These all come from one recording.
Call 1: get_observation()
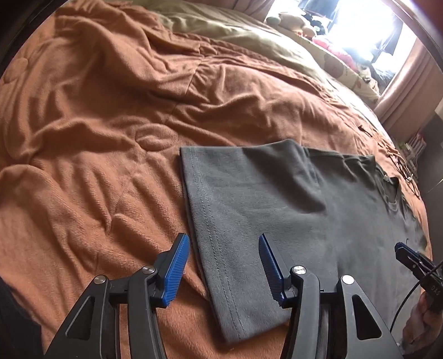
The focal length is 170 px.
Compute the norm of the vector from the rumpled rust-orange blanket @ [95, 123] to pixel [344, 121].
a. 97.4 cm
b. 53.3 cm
b. 53.3 cm
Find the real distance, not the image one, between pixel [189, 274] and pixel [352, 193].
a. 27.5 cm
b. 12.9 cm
a. 27.5 cm
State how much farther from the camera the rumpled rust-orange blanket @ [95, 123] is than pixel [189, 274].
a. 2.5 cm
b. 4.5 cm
b. 4.5 cm
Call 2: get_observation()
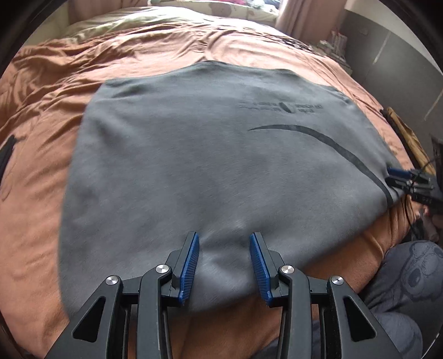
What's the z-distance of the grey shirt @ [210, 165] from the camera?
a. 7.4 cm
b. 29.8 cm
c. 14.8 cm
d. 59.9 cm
c. 14.8 cm
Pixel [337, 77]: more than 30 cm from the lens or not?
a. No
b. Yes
b. Yes
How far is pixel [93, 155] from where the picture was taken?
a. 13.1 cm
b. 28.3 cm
a. 13.1 cm
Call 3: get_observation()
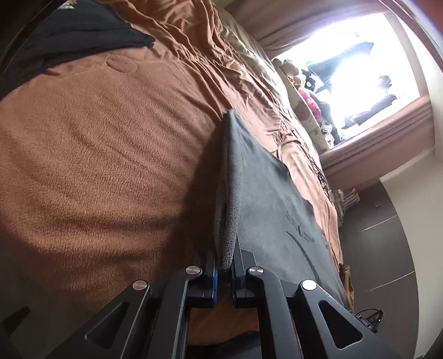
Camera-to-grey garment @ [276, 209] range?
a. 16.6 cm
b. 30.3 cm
b. 30.3 cm
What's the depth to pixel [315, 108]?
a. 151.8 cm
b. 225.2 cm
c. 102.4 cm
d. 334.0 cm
a. 151.8 cm
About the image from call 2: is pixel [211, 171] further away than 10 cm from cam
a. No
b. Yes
b. Yes
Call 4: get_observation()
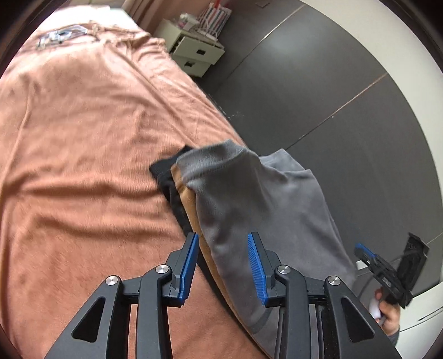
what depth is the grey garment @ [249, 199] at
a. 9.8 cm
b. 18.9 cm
b. 18.9 cm
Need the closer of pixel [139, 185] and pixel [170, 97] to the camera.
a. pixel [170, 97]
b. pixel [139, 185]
b. pixel [139, 185]
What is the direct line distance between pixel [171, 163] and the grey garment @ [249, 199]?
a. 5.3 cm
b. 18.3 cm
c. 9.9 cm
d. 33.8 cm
c. 9.9 cm
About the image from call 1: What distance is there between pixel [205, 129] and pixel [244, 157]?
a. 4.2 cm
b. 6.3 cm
b. 6.3 cm
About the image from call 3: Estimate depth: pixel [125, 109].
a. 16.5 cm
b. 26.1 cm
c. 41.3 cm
a. 16.5 cm
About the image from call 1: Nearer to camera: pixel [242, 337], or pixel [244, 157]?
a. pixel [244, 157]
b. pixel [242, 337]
b. pixel [242, 337]
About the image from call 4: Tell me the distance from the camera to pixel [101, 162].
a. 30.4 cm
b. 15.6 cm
b. 15.6 cm
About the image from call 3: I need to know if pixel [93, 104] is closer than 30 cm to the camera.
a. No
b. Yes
b. Yes
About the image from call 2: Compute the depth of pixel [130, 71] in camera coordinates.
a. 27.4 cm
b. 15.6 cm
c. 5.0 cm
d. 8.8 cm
a. 27.4 cm
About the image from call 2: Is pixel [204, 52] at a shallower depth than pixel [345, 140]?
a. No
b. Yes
a. No
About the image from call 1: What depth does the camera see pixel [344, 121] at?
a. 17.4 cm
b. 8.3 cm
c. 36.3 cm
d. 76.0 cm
c. 36.3 cm
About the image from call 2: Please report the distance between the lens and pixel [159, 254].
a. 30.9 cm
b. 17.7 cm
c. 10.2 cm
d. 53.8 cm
c. 10.2 cm
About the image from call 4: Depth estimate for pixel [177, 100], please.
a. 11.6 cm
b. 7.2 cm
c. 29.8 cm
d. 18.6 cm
c. 29.8 cm
